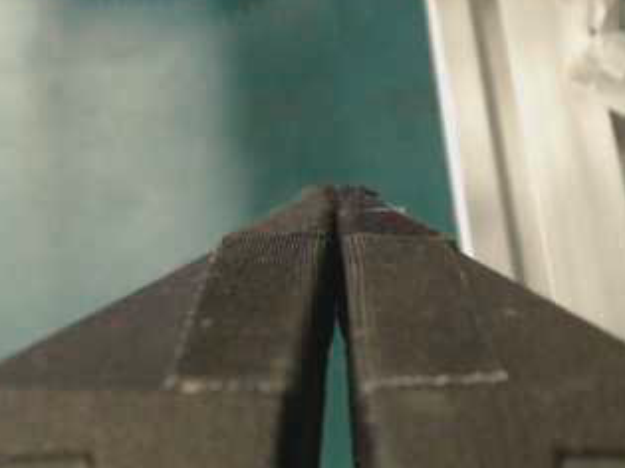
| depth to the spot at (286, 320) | 4 in |
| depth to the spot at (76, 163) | 14 in |
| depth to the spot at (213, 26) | 15 in |
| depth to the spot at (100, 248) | 14 in |
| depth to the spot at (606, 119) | 13 in |
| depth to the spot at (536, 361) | 4 in |
